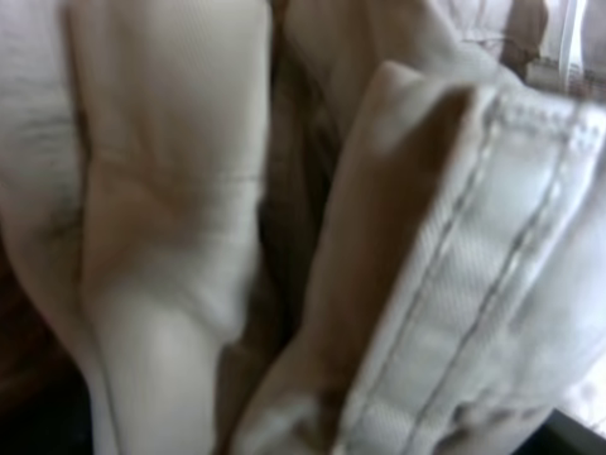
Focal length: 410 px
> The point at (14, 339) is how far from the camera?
Roughly 0.085 metres
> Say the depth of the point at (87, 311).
Roughly 0.080 metres
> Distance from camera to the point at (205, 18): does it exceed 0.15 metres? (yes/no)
No
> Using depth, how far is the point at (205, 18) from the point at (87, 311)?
Roughly 0.062 metres
